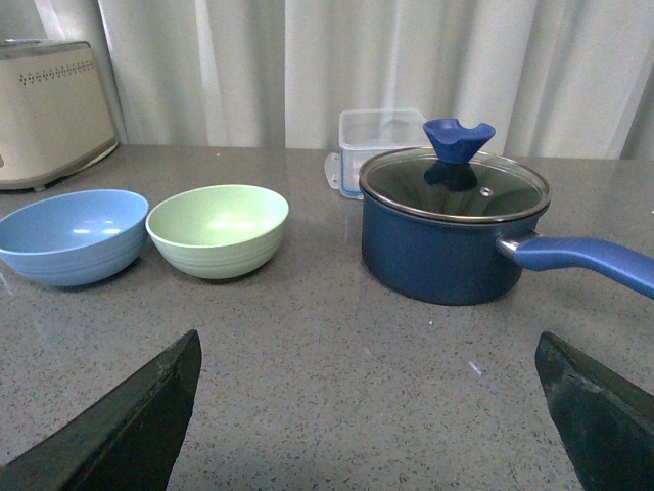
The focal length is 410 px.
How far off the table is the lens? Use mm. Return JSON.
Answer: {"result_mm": 227}
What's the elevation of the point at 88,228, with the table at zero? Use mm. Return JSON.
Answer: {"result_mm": 22}
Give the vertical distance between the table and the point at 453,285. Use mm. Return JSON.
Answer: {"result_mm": 25}
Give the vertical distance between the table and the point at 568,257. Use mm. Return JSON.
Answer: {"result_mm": 85}
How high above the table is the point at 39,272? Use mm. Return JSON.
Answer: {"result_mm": 36}
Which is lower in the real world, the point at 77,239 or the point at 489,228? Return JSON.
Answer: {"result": "point at 77,239"}
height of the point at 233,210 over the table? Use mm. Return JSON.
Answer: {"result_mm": 32}
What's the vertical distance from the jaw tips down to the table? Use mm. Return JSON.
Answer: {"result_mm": 157}
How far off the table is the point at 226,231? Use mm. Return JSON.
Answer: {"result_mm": 15}
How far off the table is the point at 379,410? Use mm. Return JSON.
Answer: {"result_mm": 0}
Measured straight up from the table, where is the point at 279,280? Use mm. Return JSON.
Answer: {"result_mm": 0}
